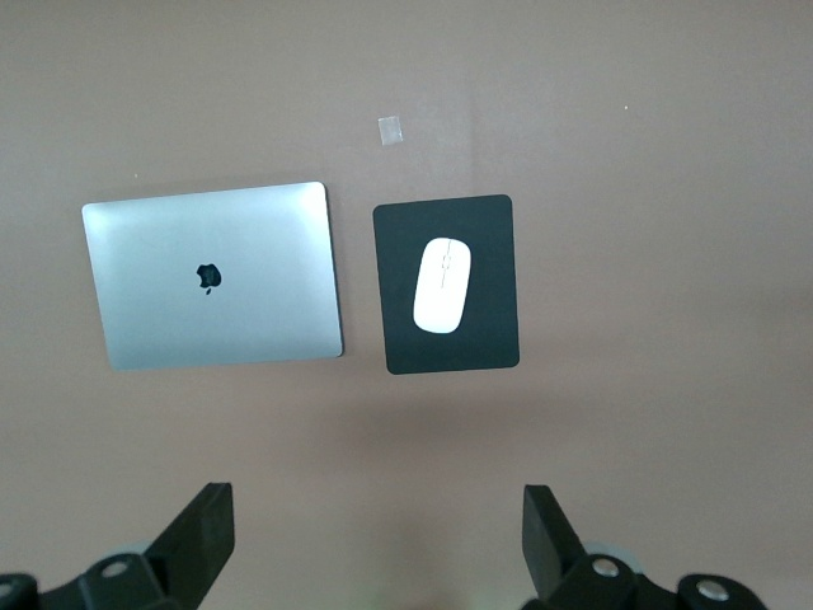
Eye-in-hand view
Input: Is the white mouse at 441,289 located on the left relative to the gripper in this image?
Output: Nope.
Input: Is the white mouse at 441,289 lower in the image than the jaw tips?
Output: Nope.
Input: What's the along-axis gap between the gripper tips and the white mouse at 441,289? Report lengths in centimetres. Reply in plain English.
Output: For the fingertips to be even with the white mouse at 441,289, the arm must advance 43.4 cm.
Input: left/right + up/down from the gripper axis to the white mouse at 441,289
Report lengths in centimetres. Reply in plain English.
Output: In the end effector's frame, pointing the fingers straight at the white mouse at 441,289 calls for a shift of 4.7 cm to the right and 5.0 cm up.
